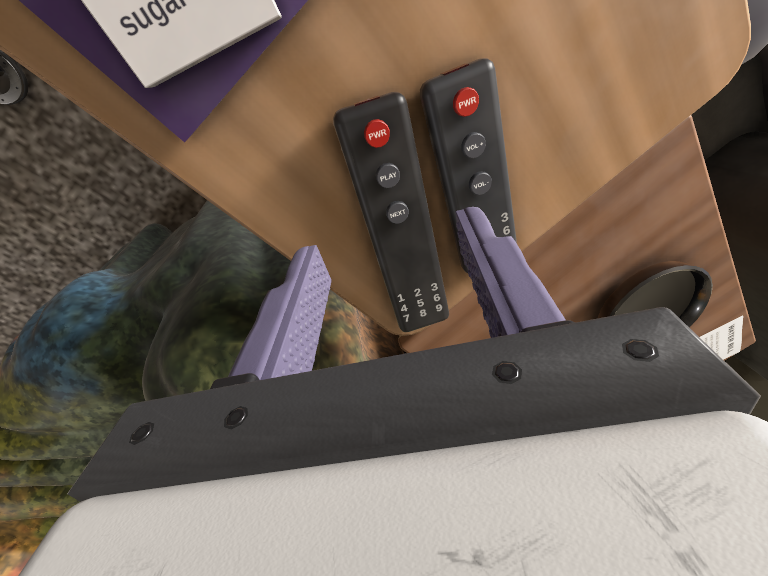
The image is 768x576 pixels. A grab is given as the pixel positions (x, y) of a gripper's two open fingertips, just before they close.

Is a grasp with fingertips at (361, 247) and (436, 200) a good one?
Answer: Yes

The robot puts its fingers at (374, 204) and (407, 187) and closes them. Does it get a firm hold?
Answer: No

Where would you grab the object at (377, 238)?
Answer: [[357, 243], [441, 216]]

